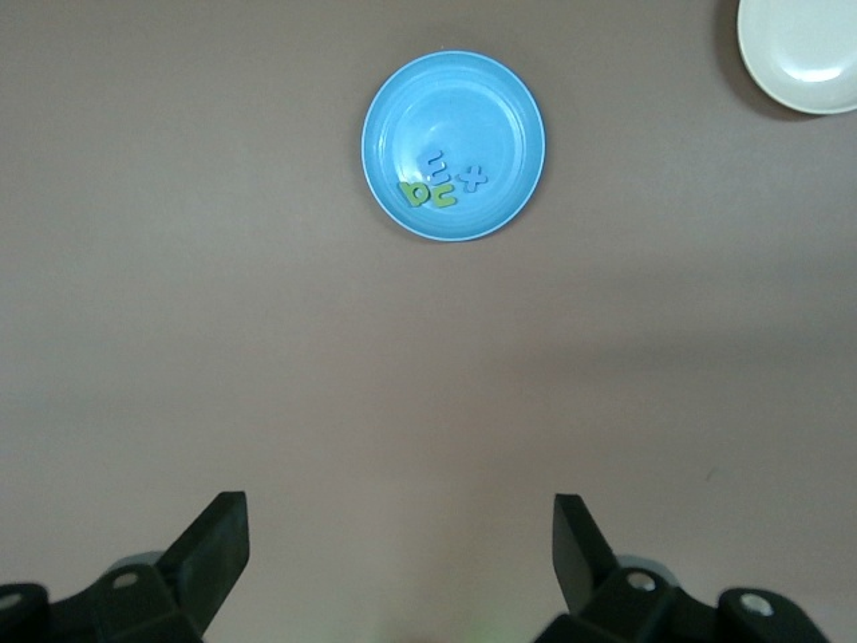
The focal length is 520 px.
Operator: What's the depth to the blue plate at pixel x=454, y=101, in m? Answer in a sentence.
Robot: The distance between the lens and the blue plate at pixel x=454, y=101 is 0.572 meters.
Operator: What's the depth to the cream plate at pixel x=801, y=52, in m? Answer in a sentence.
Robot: The distance between the lens and the cream plate at pixel x=801, y=52 is 0.550 meters.
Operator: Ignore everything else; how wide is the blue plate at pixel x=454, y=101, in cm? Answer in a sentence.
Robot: Side to side, the width of the blue plate at pixel x=454, y=101 is about 20.2 centimeters.
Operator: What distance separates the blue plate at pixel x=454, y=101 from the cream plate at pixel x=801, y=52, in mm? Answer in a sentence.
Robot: The Euclidean distance from the blue plate at pixel x=454, y=101 to the cream plate at pixel x=801, y=52 measures 372 millimeters.
